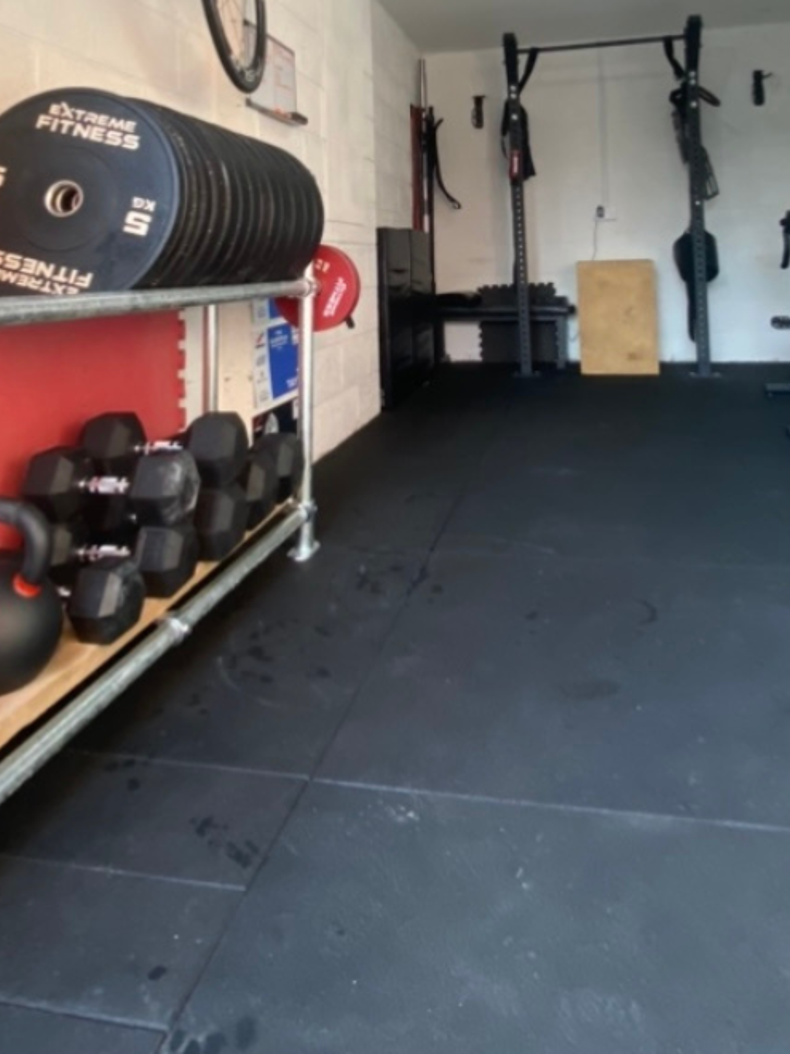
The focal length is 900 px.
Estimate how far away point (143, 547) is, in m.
1.77
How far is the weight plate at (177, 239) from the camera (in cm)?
161.2
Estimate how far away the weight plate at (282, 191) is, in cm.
222.1
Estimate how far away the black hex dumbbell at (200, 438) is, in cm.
207.2
